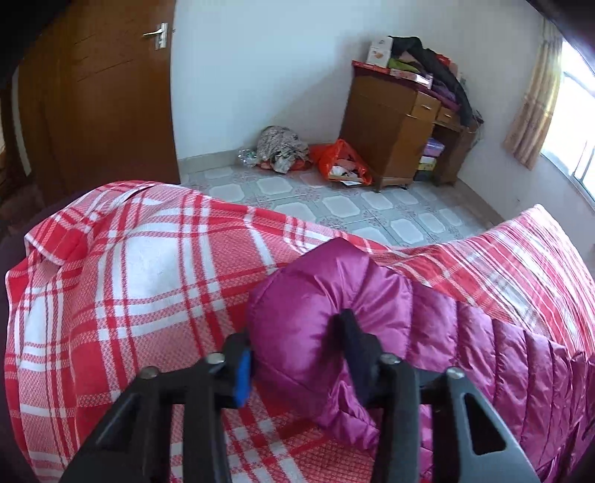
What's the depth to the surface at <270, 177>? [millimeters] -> 1285 mm
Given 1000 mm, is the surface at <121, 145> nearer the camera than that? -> Yep
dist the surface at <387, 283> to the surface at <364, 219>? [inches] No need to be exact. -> 43 in
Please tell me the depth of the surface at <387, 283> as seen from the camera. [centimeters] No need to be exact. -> 14 cm
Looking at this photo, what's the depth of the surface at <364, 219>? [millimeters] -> 1158 mm
